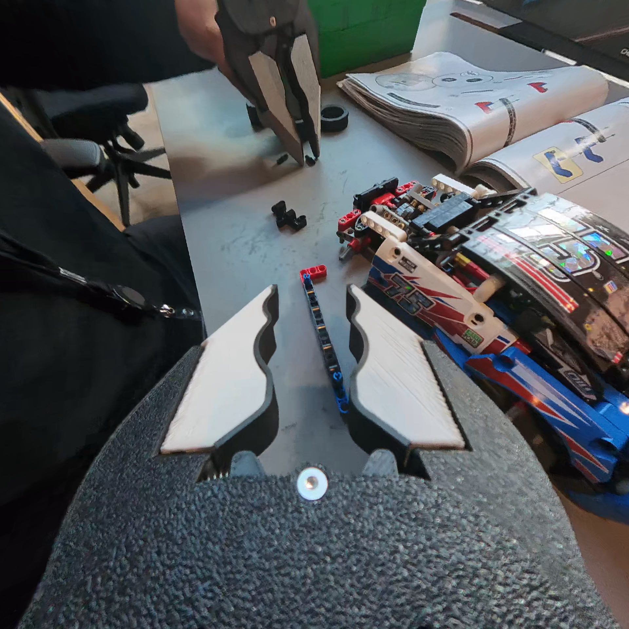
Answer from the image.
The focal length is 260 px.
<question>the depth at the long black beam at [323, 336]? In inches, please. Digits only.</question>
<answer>7.4</answer>
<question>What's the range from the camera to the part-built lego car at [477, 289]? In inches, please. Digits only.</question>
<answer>5.8</answer>
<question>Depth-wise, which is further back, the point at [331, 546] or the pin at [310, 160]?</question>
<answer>pin at [310, 160]</answer>
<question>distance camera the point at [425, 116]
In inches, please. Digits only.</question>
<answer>11.1</answer>
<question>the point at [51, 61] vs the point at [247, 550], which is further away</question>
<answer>point at [51, 61]</answer>
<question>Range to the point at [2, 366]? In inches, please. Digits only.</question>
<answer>5.7</answer>
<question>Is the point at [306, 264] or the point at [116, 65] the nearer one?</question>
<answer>point at [306, 264]</answer>
